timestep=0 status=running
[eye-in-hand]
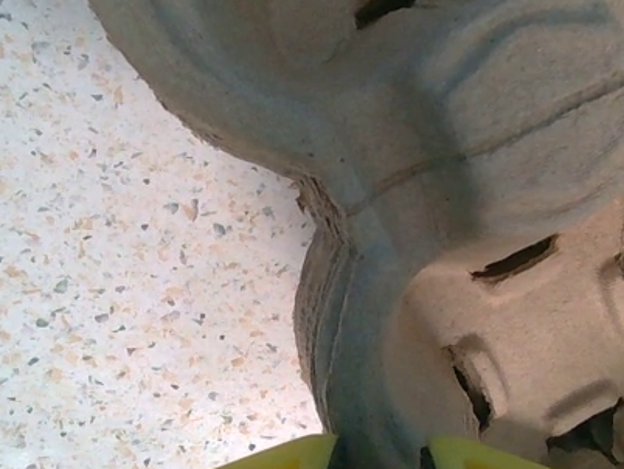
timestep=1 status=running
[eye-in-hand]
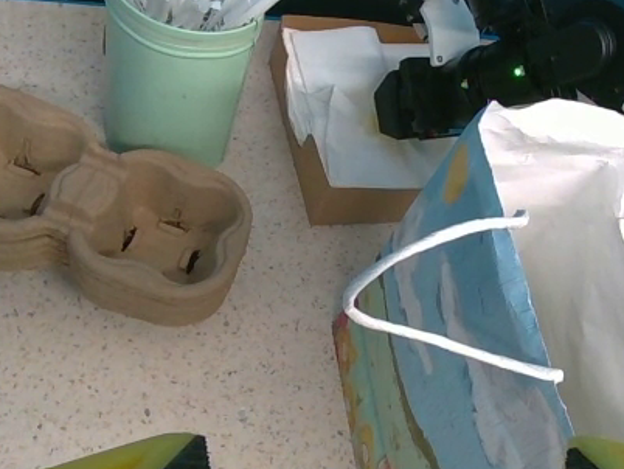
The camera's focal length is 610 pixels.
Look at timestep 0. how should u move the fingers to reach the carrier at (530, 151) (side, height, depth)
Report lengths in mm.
Move the gripper 22 millimetres right, 44 millimetres up and 21 millimetres forward.

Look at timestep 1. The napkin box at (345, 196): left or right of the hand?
From what I can see, left.

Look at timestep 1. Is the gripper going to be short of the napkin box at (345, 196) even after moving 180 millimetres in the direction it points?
yep

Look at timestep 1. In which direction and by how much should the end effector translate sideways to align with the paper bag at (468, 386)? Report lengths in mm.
Just about 38 millimetres right.

